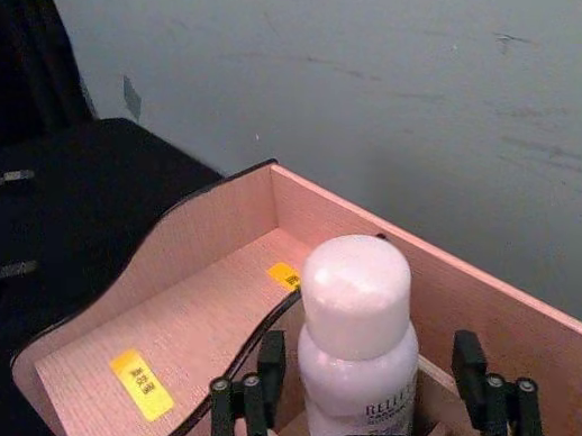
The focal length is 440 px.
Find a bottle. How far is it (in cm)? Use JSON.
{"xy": [357, 351], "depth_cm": 13.8}
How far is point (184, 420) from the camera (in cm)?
19.3
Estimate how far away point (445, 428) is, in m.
0.187
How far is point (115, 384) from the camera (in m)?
0.229
